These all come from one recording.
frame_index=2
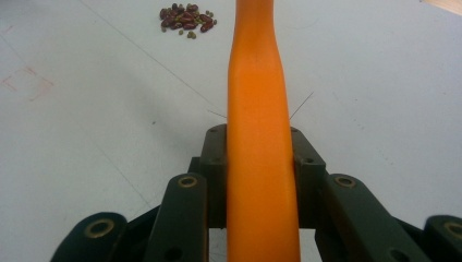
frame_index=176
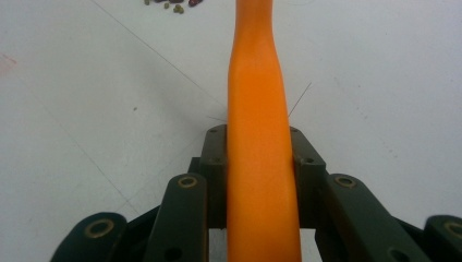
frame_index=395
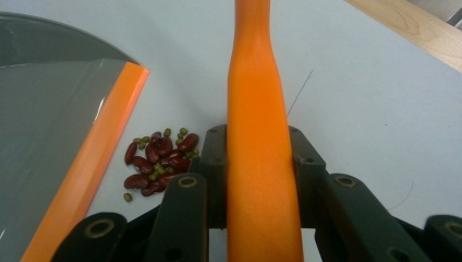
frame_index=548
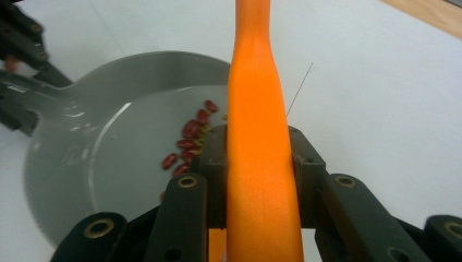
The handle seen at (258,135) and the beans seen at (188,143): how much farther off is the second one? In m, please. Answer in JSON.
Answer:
{"estimate_m": 0.109}
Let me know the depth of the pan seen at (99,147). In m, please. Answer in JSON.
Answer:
{"estimate_m": 0.201}
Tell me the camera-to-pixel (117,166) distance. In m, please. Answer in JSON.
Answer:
{"estimate_m": 0.191}
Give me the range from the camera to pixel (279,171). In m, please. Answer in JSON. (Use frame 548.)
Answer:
{"estimate_m": 0.079}
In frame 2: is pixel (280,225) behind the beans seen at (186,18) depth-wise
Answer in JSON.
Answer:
{"estimate": false}
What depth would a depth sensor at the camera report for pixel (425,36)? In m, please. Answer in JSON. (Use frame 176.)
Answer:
{"estimate_m": 0.233}
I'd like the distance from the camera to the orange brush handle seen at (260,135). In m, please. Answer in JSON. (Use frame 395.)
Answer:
{"estimate_m": 0.086}
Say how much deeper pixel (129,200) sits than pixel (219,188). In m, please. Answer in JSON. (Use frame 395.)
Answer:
{"estimate_m": 0.057}
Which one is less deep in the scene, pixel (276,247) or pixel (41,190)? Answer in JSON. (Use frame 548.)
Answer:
{"estimate": "pixel (276,247)"}
